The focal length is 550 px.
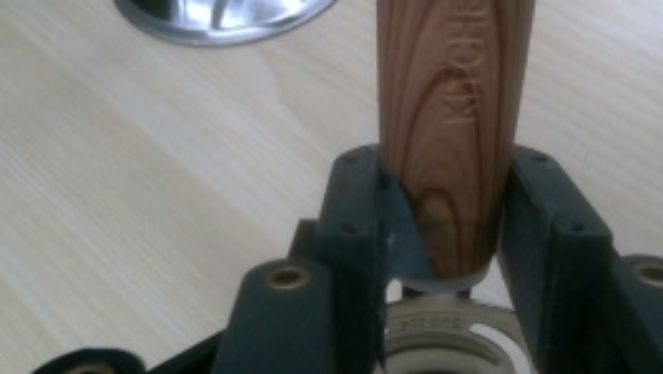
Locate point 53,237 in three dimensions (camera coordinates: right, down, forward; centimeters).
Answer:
(-11.6, 2.1, 24.7)

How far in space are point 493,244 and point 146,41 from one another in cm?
24.8

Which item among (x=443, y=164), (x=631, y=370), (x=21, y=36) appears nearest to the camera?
(x=631, y=370)

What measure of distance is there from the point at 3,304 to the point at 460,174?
0.711ft

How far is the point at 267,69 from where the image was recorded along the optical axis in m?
0.27

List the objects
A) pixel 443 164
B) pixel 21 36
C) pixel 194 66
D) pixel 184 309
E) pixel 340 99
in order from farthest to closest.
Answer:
pixel 21 36 → pixel 194 66 → pixel 340 99 → pixel 184 309 → pixel 443 164

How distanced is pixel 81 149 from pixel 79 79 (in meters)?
0.04

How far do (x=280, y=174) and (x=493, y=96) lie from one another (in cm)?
17.0

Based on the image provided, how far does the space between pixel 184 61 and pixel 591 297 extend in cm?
24.9

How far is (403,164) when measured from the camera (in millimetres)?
90

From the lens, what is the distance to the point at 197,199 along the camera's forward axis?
0.804 feet

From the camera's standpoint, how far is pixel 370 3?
0.29 m

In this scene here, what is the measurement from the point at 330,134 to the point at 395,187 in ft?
0.53

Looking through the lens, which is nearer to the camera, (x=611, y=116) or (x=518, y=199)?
(x=518, y=199)

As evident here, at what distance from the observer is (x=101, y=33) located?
0.30 metres

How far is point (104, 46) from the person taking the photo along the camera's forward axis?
0.967 feet

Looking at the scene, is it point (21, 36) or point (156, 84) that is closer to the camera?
point (156, 84)

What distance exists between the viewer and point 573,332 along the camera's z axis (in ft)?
0.25

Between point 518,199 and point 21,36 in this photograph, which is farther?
point 21,36

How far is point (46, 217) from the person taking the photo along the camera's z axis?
25.1 centimetres

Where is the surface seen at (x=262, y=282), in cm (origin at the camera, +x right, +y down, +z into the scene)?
(-0.8, 1.2, 7.1)

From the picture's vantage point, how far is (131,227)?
0.24 meters

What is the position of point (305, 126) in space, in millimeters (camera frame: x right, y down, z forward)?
(-11, -28, 255)
